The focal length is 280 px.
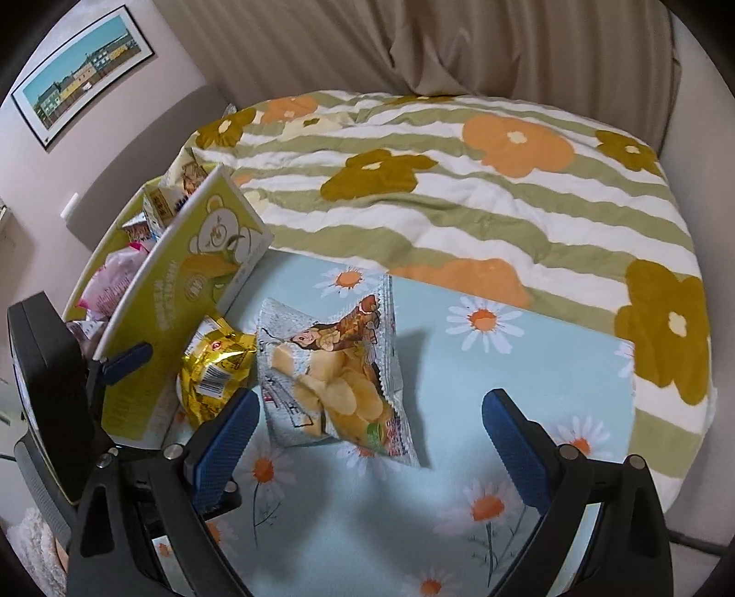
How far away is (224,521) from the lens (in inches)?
7.17

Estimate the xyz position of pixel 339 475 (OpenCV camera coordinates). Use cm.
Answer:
(-2.3, 12.1, 18.6)

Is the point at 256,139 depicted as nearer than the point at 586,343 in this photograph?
No

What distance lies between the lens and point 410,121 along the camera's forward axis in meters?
0.692

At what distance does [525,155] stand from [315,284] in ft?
1.966

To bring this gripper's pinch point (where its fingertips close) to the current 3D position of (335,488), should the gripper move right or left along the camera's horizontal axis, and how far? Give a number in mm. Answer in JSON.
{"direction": "left", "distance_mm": 27}

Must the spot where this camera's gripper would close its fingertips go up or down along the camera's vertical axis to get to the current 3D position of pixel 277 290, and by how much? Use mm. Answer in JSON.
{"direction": "up", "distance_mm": 61}

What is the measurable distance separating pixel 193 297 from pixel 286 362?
0.160 meters

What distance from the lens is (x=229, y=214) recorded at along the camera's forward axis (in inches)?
9.93

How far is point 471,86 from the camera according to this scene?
0.751 m

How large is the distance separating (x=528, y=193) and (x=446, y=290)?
1.416 feet

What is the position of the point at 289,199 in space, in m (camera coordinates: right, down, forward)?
(-0.219, -0.314, 0.711)

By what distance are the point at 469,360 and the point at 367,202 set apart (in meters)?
0.462

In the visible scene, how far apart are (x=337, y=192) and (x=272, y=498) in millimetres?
633

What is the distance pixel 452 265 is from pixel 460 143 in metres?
0.395

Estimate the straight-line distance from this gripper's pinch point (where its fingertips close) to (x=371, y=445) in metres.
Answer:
0.050

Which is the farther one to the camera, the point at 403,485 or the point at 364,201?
the point at 364,201

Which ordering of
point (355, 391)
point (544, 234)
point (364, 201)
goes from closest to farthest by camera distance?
point (355, 391), point (544, 234), point (364, 201)

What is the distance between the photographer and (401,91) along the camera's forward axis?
0.962m

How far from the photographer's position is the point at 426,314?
23.6 centimetres

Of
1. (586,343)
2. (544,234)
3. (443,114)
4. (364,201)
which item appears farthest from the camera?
(443,114)

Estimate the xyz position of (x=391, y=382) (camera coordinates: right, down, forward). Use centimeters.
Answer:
(1.3, 4.1, 16.5)

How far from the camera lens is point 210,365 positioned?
21.1 cm

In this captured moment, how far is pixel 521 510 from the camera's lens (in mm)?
136

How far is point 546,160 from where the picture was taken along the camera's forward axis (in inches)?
19.62

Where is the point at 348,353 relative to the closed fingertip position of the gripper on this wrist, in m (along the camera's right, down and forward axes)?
(-0.013, -0.015, 0.025)

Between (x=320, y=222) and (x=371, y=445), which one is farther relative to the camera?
(x=320, y=222)
